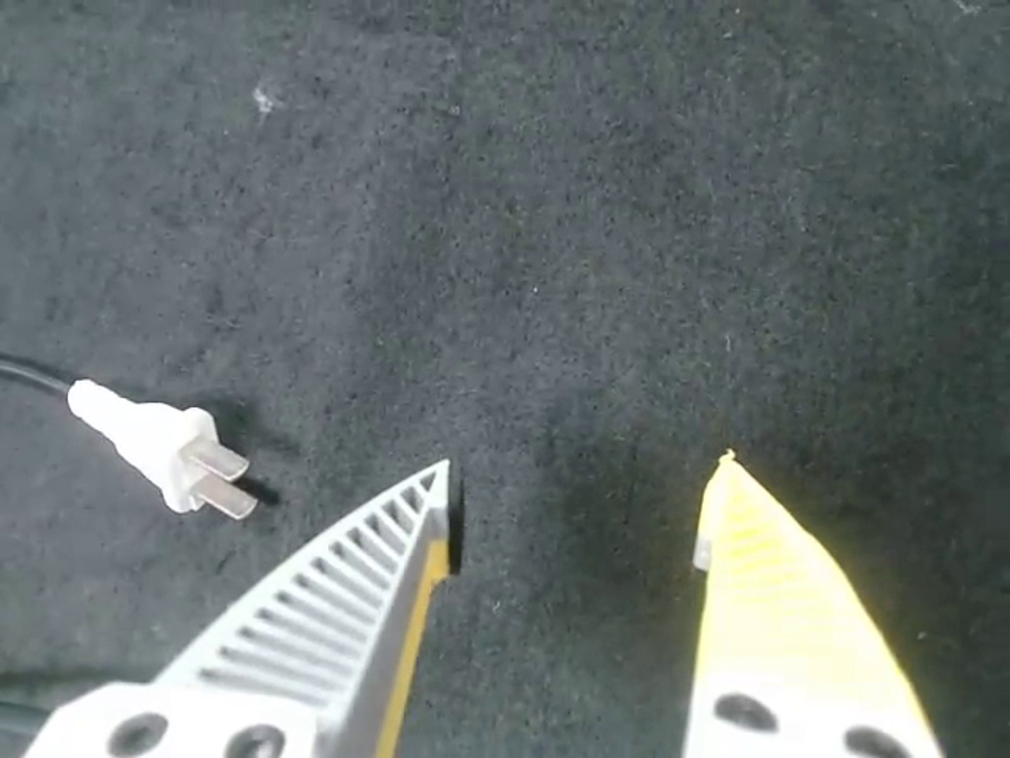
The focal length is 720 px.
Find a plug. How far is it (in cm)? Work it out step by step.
Location: (169, 442)
Edges: (139, 471), (200, 409)
Apparent size = √((200 − 139)² + (471 − 409)²) = 87 px
Actual size ≈ 2.0 cm
Distance from the camera = focal length × actual size ÷ apparent size = 720 × 2.0 ÷ 87 = 16.6 cm
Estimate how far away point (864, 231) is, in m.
0.163
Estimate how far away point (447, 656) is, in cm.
16.0
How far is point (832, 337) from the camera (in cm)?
16.1
